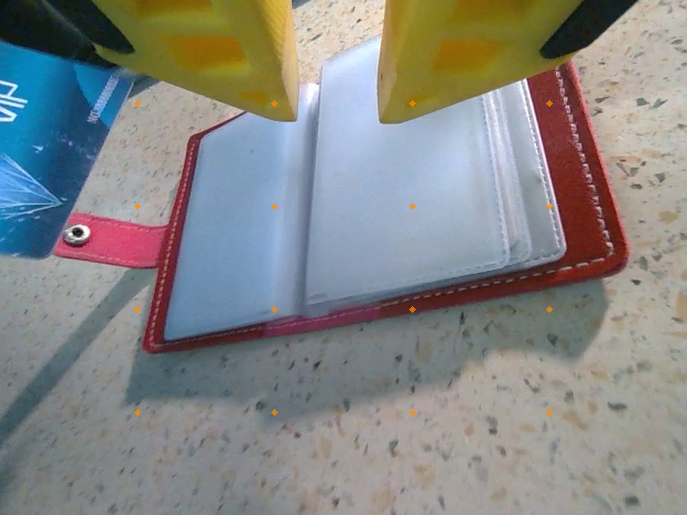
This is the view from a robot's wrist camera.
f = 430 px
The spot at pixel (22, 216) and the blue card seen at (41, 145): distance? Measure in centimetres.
2.2cm.
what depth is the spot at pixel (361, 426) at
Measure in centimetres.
10.9cm.
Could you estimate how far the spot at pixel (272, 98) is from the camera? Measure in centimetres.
7.7cm.
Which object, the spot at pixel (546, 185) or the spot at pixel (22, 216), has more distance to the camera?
The spot at pixel (22, 216).
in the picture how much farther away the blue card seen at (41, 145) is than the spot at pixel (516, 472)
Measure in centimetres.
3.9cm.
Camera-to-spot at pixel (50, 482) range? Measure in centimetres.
17.3cm.
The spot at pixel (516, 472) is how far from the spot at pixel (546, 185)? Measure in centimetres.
6.3cm.
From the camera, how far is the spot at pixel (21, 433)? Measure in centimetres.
20.1cm.
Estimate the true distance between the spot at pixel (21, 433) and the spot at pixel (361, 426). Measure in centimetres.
18.6cm.
